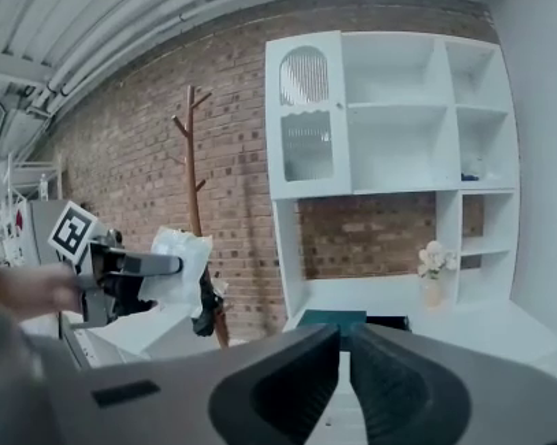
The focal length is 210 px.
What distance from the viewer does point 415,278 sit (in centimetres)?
85.1

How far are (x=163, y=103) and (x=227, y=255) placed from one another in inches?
43.63

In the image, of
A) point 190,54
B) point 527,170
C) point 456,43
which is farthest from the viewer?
point 190,54

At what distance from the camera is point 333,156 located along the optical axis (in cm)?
68.1

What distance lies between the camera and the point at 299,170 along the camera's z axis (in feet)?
2.425

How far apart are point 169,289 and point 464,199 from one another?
1.215 m

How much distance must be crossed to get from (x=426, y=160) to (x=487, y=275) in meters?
0.660

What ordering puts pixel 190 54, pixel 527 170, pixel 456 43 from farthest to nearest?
pixel 190 54 → pixel 527 170 → pixel 456 43

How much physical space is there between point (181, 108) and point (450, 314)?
72.17 inches

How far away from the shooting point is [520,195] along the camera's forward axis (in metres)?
0.654

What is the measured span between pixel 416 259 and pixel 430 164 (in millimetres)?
497

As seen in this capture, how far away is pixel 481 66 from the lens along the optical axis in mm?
510

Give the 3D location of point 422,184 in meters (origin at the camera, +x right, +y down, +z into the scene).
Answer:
(0.646, -0.184, 0.789)

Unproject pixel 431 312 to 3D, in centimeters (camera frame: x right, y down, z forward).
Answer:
(59.4, 37.8, 64.2)

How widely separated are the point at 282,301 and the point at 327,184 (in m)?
0.798

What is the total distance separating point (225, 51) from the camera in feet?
3.689

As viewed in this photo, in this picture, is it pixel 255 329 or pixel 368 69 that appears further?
pixel 255 329

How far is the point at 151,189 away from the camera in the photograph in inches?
55.98

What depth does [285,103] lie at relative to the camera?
0.721 metres

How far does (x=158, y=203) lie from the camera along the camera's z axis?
4.637 feet

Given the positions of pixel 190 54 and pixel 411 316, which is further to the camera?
pixel 190 54

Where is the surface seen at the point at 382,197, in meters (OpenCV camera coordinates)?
(0.504, -0.126, 0.928)
